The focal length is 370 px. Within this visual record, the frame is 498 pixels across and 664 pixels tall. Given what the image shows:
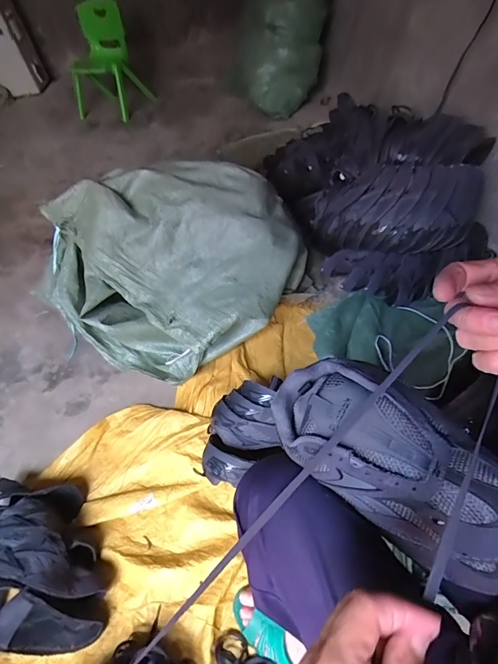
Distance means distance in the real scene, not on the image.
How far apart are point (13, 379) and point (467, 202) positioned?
1.392 m

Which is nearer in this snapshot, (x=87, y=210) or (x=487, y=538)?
(x=487, y=538)

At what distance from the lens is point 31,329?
3.941 feet

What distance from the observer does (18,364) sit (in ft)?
3.666

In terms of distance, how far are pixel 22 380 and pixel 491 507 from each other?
116.0 cm

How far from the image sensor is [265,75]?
1.929 metres

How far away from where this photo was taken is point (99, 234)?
89.9 centimetres

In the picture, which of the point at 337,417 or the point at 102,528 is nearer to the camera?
the point at 337,417

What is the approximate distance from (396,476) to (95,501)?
2.407 ft

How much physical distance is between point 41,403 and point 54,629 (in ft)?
1.780

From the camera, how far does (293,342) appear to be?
3.463 feet

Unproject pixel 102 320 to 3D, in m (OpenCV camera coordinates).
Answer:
(-0.344, -0.026, 0.866)

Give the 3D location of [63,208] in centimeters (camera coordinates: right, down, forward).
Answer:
(-47.0, -31.2, 93.3)

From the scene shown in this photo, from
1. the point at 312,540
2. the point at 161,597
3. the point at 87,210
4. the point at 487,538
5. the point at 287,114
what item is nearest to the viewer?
the point at 487,538

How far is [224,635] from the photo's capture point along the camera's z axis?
656 millimetres

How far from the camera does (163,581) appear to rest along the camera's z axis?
703 millimetres

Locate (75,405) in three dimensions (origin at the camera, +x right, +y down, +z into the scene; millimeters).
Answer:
(-475, 201, 1009)

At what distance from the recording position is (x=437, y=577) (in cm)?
23.6

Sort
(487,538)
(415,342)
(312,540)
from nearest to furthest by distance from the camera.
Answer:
(487,538) < (312,540) < (415,342)

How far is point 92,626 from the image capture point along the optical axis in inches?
26.92

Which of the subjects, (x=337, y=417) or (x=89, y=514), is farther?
(x=89, y=514)

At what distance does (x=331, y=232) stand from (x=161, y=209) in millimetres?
455

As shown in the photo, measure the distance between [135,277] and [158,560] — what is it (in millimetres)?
637
